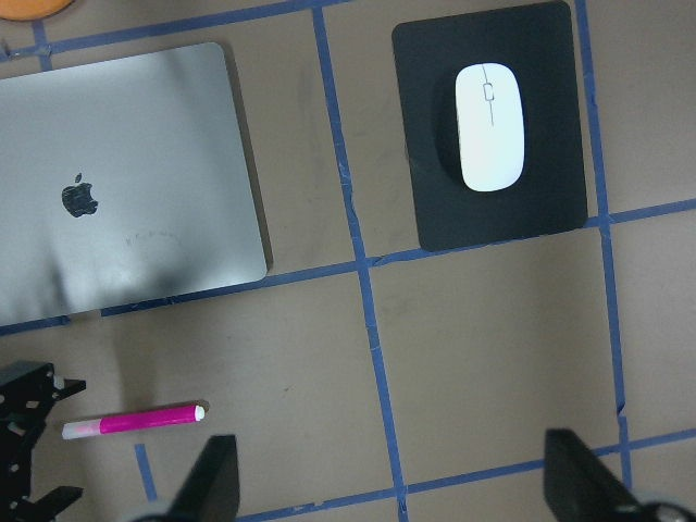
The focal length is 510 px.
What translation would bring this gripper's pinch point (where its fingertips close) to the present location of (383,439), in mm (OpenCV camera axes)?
(22, 118, 341)

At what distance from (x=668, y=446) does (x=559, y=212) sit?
27.6 centimetres

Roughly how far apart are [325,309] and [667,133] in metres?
0.36

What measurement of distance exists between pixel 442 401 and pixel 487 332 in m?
0.08

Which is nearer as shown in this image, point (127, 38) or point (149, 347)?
point (127, 38)

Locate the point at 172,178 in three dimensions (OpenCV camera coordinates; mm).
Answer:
(-157, -74, 447)

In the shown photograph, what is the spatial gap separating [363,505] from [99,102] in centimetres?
45.4

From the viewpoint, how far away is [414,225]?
1.545 ft

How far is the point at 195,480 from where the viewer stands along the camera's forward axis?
12.0 centimetres

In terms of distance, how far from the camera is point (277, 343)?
1.577ft

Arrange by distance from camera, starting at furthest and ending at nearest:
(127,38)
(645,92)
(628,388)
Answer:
(628,388), (645,92), (127,38)

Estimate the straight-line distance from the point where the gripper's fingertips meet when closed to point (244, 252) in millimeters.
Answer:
325

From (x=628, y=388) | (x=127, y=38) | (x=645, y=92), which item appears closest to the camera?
(x=127, y=38)

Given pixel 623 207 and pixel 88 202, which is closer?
pixel 88 202

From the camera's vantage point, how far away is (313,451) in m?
0.50

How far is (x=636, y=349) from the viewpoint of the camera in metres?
0.50

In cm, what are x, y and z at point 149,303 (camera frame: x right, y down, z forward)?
(-18.5, 3.8, 46.7)

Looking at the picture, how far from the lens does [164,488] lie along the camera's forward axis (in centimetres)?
49.7

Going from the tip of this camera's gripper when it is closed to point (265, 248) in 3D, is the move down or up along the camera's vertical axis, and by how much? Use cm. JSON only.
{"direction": "up", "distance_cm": 7.1}

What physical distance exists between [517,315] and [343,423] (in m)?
0.20

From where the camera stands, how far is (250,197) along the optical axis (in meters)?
0.45

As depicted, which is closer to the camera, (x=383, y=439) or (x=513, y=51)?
(x=513, y=51)

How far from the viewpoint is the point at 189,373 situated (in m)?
0.48

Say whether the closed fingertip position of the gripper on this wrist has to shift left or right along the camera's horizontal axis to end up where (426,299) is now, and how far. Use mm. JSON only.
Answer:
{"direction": "right", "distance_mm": 62}

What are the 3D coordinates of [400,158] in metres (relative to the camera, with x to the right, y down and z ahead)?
(0.047, -0.095, 0.461)

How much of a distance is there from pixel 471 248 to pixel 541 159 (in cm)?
10.3

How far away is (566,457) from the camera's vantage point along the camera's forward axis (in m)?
0.13
